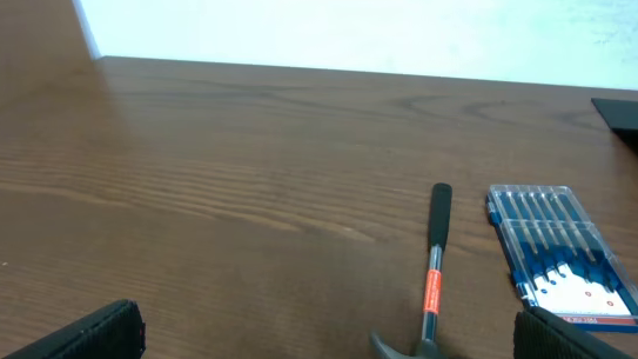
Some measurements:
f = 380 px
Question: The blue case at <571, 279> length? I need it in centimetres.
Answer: 13.3 centimeters

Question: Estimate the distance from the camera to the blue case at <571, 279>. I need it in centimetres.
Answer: 26.6 centimeters

